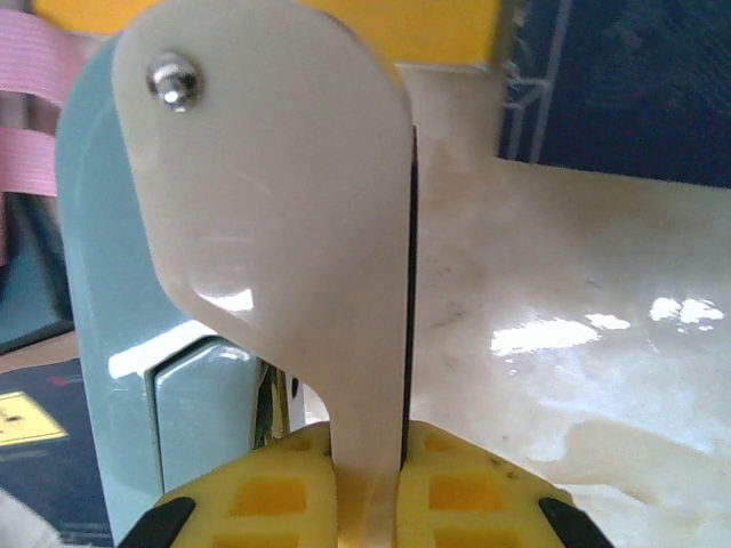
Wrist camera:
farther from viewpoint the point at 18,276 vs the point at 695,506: the point at 18,276
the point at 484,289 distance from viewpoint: 13.3 centimetres
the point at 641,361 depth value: 12.2 centimetres
